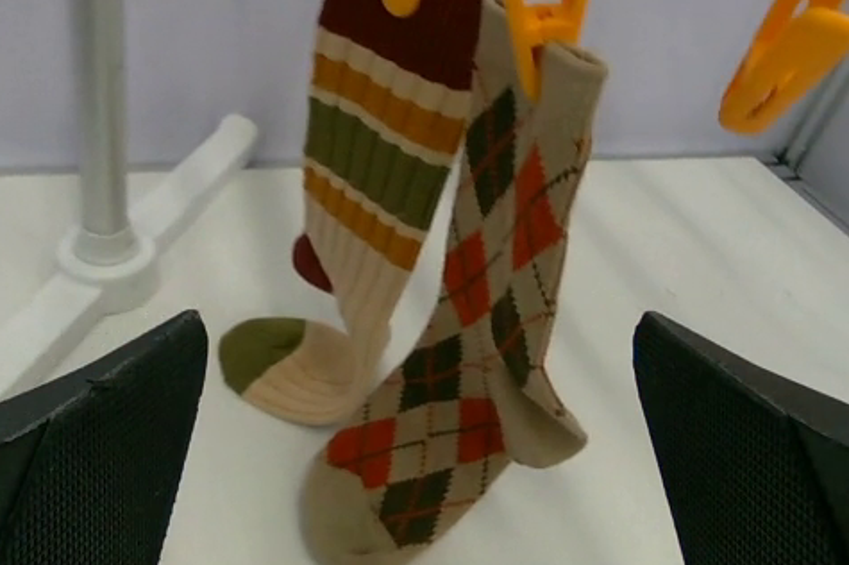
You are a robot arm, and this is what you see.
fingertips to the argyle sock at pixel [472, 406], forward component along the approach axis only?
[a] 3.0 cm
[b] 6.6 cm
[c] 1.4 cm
[b]
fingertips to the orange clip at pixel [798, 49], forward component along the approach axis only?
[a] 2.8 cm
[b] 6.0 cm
[b]
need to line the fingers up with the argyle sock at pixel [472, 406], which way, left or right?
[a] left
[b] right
[b]
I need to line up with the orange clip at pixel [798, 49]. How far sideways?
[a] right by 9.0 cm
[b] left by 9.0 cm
[a]
